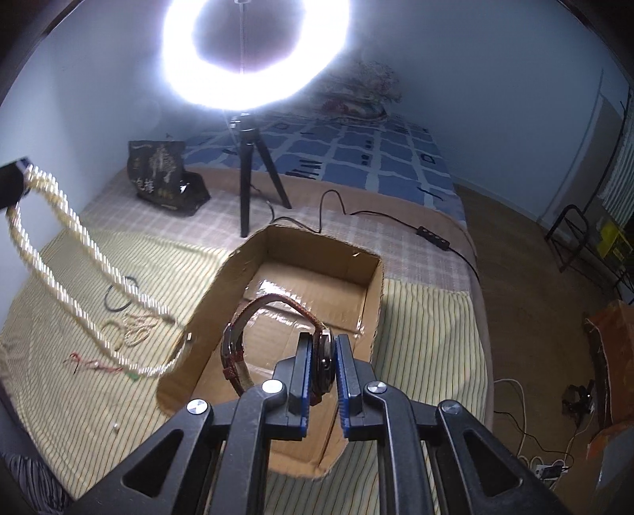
Q1. The point at (x=144, y=191) — depth, in metres? Round it.
A1. 0.42

Q2. What's the distance to the point at (x=295, y=212) from the camera position, in metres? Round it.
A2. 0.45

Q3. Compute the depth of the point at (x=459, y=206) in camera coordinates. (in metres) Round it.
A3. 0.57

Q4. Judge whether the point at (x=342, y=90) lies more than 2 m away from the camera.
A4. No

Q5. Depth of the point at (x=455, y=164) from the viewer, in metres? Round it.
A5. 1.33

